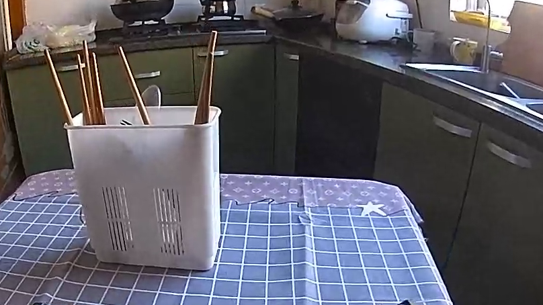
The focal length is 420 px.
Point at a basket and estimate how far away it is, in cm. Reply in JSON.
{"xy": [146, 182], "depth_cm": 38.4}
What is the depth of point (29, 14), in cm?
200.9
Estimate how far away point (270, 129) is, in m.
2.10
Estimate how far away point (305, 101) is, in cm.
167.3
